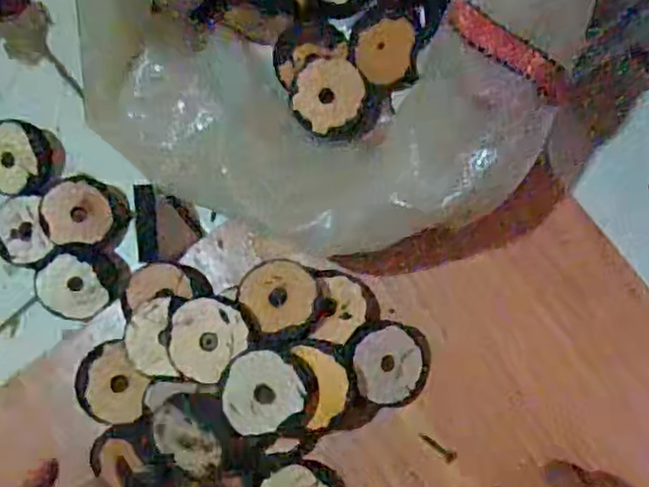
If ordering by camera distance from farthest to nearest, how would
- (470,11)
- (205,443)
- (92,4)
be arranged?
(92,4)
(205,443)
(470,11)

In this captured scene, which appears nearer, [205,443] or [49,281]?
[205,443]

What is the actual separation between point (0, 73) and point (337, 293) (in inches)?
11.82

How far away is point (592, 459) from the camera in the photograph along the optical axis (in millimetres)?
412

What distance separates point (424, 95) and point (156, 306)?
203mm

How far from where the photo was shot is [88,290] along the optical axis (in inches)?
17.99

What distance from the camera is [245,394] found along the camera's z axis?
385 millimetres

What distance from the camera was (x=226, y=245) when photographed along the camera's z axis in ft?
1.48

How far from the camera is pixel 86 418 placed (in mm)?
434

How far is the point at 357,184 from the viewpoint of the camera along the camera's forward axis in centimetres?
43.8

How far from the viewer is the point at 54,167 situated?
0.48 metres

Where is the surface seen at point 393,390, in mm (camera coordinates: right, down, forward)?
(41, 88, 413)

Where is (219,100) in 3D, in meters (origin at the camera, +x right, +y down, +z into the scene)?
(-0.067, -0.091, 0.445)

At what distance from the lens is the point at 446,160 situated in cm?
35.2

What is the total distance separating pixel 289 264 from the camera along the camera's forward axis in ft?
1.40

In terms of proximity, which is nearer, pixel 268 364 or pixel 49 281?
pixel 268 364

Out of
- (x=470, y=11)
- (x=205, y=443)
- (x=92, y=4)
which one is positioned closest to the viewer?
(x=470, y=11)

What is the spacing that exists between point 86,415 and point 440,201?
25.8 cm

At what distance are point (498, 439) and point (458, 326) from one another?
0.240 ft

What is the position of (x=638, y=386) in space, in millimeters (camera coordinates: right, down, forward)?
(191, 87, 416)

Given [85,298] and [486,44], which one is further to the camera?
[85,298]

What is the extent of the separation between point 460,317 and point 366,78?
16.4 cm

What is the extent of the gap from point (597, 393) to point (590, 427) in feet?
0.07
